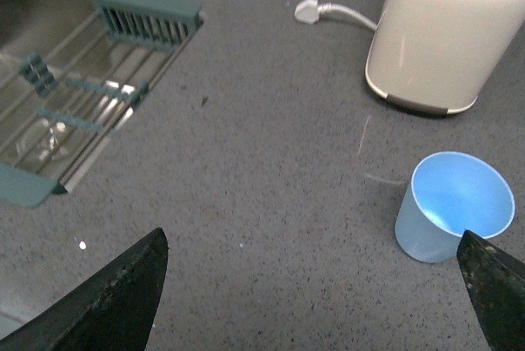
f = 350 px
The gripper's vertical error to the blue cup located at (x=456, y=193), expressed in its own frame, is 10.1 cm down.
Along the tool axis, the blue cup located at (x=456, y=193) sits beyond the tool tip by 18.5 cm.
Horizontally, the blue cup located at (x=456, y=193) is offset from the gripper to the right.
